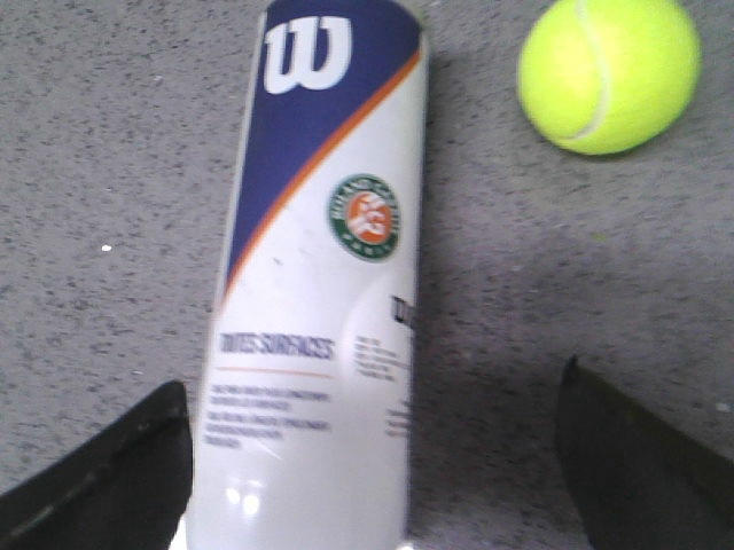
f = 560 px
Input: If this photo were printed on thin paper and viewed from the printed side, on which side would the plain ball be: left or right? Answer in JSON.
Output: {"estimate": "right"}
Input: If the plain ball were slid sideways to the nearer side edge of the photo, which edge would it reach, left or right? Answer in JSON.
Output: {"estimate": "right"}
